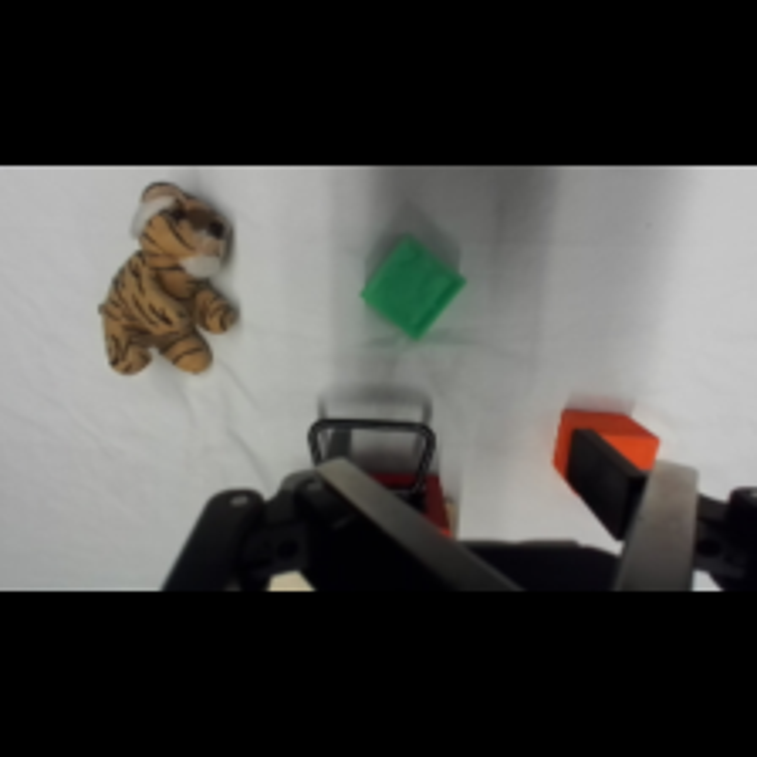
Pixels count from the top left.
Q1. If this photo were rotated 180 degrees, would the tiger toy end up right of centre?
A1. yes

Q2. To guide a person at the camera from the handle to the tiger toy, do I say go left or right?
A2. left

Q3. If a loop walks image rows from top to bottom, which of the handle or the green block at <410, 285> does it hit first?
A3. the green block

